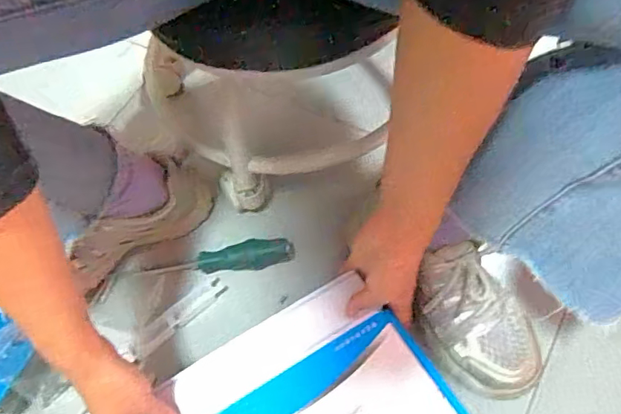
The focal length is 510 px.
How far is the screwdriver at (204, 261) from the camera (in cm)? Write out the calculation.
Edges: (125, 271), (293, 258)
Physical span across the line of sight ≈ 19.0 cm
Span in the image = √((293 − 125)² + (271 − 258)²) = 169 px
Distance = focal length × physical span ÷ span in the image = 510 × 19.0 ÷ 169 = 57.3 cm
